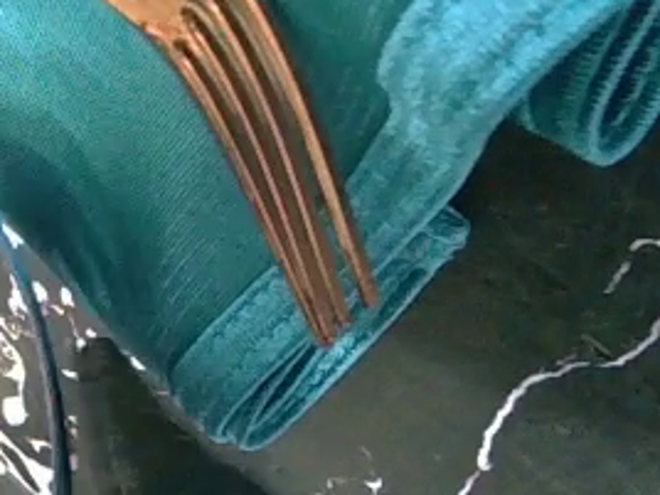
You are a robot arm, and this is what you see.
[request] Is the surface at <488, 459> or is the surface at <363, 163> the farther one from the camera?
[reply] The surface at <488, 459>
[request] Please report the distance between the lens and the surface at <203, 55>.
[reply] 11.7 centimetres
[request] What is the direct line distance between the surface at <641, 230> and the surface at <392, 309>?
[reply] 3.3 centimetres
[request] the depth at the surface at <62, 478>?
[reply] 25.3 centimetres
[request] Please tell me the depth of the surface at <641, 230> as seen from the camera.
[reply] 11.8 centimetres
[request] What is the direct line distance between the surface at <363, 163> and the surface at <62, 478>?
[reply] 16.7 centimetres
